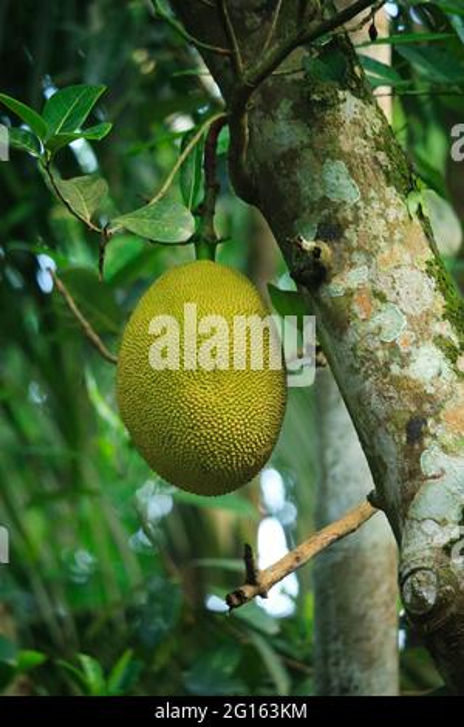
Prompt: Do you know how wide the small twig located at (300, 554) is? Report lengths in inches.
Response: 1.0 inches.

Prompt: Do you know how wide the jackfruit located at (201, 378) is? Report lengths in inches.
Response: 10.0 inches.

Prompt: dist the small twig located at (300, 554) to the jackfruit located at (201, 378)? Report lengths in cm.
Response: 31.5 centimeters.

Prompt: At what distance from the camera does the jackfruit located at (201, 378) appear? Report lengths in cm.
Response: 287.4 centimeters.

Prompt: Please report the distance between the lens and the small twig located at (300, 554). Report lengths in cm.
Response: 275.5 centimeters.

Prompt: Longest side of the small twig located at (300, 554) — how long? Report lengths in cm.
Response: 25.5 centimeters.

